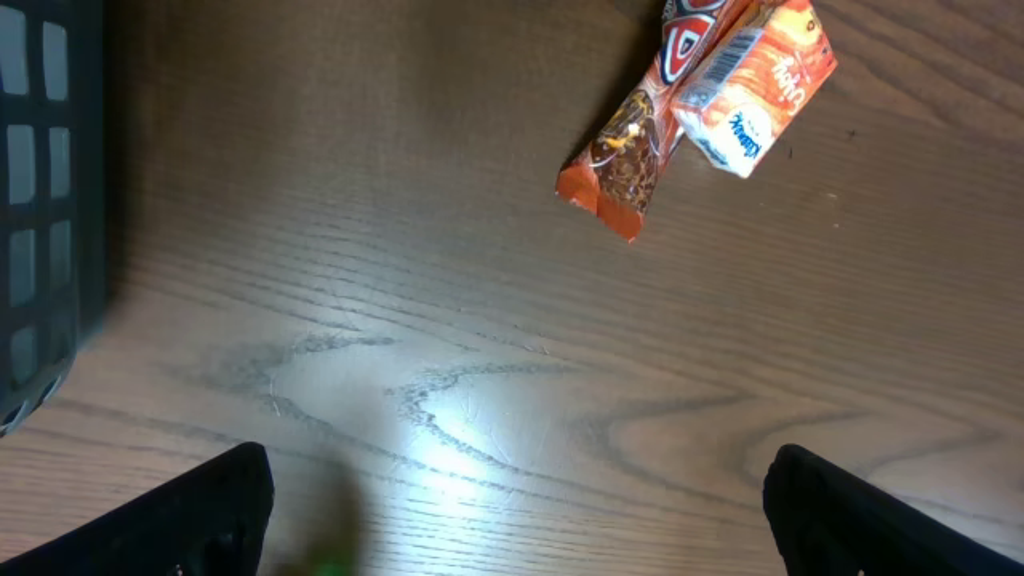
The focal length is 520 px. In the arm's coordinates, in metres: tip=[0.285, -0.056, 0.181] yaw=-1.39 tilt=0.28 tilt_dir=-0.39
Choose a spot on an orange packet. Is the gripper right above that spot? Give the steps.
Orange packet: pixel (752, 85)
Where the gripper would land: (458, 274)
Offset right in the image ≈ 0.131 m
Offset up in the image ≈ 0.095 m
Image right, in the arm's axes = (cos(yaw), sin(yaw)) = (cos(-1.39), sin(-1.39)) = (0.180, -0.984)
Image up, in the arm's axes = (-sin(yaw), cos(yaw)) = (0.984, 0.180)
Move = offset right * image right + offset up * image up = 0.131 * (0.180, -0.984) + 0.095 * (0.984, 0.180) = (0.117, -0.112) m
Goal = tip + move = (0.285, -0.056) + (0.117, -0.112) = (0.402, -0.168) m
Length of the move = sqrt(0.117^2 + (-0.112)^2) = 0.162 m
Lined up (within 0.02 m)? 0.162 >= 0.02, so no
